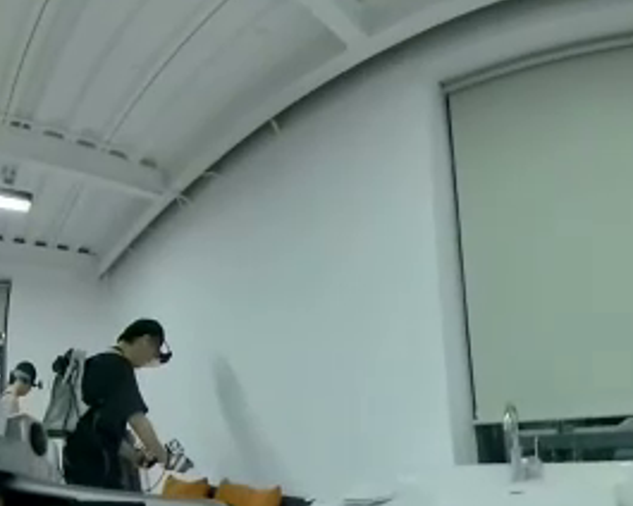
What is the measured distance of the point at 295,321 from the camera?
1754 millimetres

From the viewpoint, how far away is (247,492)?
5.092 feet

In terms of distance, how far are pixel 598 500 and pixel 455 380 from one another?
2.220 ft

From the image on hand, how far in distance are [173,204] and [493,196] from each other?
2.517 metres

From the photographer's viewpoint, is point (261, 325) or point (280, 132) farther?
point (280, 132)

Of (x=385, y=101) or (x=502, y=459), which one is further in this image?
(x=385, y=101)

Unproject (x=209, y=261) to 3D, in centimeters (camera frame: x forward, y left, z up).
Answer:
(248.2, 66.7, -3.4)

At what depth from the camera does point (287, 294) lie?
1837 mm

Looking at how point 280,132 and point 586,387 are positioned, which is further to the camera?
point 280,132

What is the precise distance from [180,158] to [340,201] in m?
1.583

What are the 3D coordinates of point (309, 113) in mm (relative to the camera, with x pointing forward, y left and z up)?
(2162, 68, 758)

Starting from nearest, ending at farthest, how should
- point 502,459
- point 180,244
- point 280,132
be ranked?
point 502,459, point 280,132, point 180,244

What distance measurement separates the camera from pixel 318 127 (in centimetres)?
205.5

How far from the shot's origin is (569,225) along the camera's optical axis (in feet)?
3.753

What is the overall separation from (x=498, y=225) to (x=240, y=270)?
4.616 feet

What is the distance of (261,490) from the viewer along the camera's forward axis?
1514 mm

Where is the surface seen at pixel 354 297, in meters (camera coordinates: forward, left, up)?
(1.531, -0.150, -0.176)

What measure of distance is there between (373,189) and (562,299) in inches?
35.77

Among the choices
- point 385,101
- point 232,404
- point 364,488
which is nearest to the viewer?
point 364,488

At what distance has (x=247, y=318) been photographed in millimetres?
2037

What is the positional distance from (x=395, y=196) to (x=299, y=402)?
38.51 inches

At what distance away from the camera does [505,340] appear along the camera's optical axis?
1.183 metres

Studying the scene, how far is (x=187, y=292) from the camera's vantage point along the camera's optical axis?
2613 millimetres
